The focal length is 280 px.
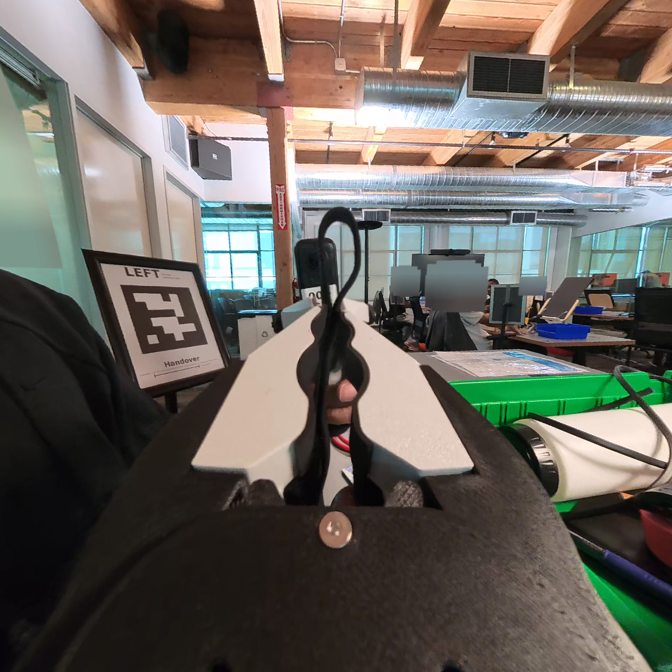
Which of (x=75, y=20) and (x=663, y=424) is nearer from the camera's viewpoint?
(x=663, y=424)

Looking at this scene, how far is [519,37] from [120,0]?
11.311ft

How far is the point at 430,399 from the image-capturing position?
0.275 ft

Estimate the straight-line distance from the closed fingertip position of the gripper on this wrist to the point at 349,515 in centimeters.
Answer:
11.1

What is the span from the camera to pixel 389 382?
0.089 meters

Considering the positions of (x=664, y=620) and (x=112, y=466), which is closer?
(x=664, y=620)

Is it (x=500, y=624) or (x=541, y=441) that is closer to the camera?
(x=500, y=624)

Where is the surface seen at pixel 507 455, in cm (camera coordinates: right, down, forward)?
(4.2, 2.9, 6.9)

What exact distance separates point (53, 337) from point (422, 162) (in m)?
5.595

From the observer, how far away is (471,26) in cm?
254.2

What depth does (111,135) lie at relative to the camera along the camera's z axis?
2340mm

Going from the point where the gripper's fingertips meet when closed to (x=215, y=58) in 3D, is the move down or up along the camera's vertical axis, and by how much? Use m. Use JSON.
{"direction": "up", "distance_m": 2.588}

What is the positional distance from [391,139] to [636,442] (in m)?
4.677

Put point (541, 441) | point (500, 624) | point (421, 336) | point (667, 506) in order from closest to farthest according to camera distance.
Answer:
1. point (500, 624)
2. point (667, 506)
3. point (541, 441)
4. point (421, 336)

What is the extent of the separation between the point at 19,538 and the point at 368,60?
3827 mm

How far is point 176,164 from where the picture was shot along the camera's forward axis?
3.311 meters

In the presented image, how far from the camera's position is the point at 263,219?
482.7cm

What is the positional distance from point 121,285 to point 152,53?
3415 millimetres

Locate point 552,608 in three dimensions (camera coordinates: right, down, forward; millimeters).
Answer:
(33, 41, 43)

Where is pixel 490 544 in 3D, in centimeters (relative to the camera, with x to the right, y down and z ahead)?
(2.7, 3.7, 5.0)

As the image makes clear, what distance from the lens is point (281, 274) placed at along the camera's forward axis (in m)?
3.047

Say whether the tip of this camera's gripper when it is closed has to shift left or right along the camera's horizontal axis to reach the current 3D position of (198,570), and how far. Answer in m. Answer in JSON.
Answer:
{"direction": "left", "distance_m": 0.020}

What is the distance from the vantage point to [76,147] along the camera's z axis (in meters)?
1.855

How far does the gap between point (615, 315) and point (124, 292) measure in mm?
5439

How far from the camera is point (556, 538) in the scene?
0.054m

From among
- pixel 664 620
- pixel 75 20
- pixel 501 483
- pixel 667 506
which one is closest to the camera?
pixel 501 483

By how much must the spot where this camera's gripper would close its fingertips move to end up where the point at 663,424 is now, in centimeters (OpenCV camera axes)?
(29.7, 9.4, 10.0)
